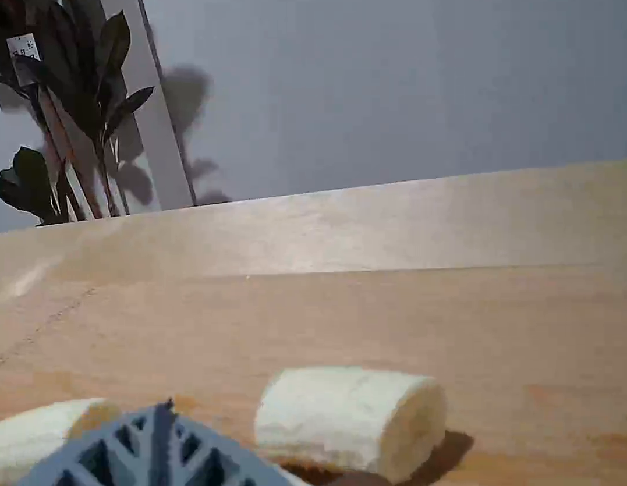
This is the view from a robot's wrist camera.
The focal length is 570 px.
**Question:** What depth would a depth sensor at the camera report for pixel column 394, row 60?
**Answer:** approx. 147.9 centimetres

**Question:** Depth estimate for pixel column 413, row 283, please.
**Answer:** approx. 25.2 centimetres

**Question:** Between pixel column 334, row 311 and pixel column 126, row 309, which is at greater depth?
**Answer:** pixel column 126, row 309

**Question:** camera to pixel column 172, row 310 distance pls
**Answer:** approx. 26.8 centimetres

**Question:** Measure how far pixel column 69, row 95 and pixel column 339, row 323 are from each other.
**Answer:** approx. 138.9 centimetres

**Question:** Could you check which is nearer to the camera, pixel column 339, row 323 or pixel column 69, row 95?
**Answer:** pixel column 339, row 323

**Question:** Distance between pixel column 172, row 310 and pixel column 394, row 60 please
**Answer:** approx. 133.3 centimetres

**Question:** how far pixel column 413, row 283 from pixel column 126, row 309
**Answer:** approx. 13.8 centimetres

